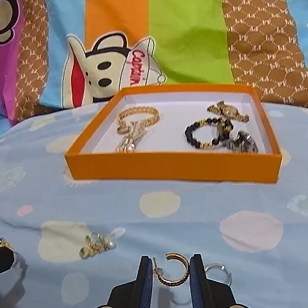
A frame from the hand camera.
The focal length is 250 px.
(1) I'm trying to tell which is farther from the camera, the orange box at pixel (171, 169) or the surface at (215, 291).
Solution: the orange box at pixel (171, 169)
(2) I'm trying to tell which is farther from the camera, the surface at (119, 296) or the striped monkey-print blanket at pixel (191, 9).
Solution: the striped monkey-print blanket at pixel (191, 9)
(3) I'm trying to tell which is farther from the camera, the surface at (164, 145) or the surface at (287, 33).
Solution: the surface at (287, 33)
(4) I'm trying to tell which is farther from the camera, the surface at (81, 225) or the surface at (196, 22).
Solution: the surface at (196, 22)
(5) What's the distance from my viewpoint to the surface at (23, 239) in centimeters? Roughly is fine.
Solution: 20 cm
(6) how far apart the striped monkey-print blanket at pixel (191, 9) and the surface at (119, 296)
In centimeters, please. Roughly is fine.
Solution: 50 cm
